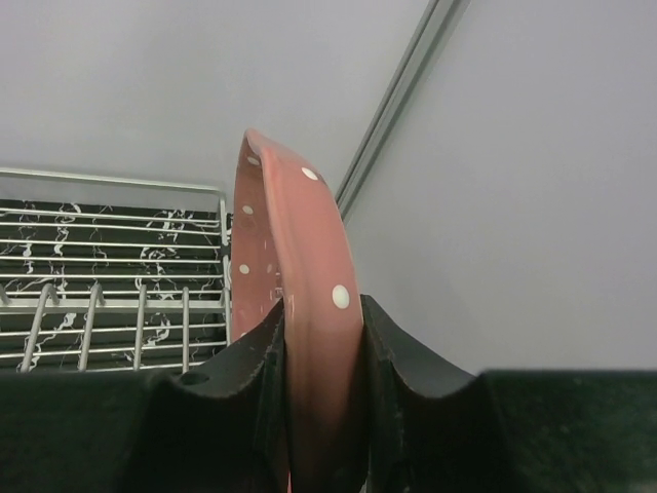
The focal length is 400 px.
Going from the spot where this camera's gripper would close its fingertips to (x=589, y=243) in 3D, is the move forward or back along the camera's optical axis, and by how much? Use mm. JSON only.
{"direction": "forward", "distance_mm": 147}

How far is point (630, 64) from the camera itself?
0.273m

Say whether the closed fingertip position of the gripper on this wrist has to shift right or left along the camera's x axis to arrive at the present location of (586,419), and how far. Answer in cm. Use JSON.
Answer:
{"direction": "right", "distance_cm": 2.2}

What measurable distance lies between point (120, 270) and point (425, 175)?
0.416m

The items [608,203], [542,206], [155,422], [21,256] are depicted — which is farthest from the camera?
[21,256]

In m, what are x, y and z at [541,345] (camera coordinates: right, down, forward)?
(0.173, 0.078, 0.331)

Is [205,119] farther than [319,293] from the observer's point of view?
Yes

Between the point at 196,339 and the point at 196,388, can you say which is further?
the point at 196,339

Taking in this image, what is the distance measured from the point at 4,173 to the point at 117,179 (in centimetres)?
12.6

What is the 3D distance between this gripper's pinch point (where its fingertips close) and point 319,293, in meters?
0.045

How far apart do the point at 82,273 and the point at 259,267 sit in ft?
1.272

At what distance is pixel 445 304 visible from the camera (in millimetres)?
445

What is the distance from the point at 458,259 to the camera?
428 millimetres

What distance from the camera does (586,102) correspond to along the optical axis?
300mm

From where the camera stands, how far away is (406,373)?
0.075 metres

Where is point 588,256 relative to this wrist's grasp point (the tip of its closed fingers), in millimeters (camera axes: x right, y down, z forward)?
(192, -15, 147)

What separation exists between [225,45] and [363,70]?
0.167 metres

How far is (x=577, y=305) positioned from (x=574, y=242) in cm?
4.8

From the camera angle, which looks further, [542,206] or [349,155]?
[349,155]

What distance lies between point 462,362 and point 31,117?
0.551 m

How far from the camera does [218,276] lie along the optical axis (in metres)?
0.572

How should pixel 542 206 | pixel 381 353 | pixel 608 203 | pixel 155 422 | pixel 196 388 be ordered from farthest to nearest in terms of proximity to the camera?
pixel 542 206 > pixel 608 203 > pixel 381 353 > pixel 196 388 > pixel 155 422

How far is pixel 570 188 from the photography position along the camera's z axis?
1.022ft

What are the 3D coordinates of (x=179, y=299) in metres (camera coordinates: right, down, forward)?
(-0.206, 0.065, 0.538)

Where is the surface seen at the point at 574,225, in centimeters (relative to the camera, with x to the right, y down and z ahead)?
(18.6, -2.0, 30.7)

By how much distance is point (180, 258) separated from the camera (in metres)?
0.576

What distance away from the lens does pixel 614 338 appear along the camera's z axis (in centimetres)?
27.8
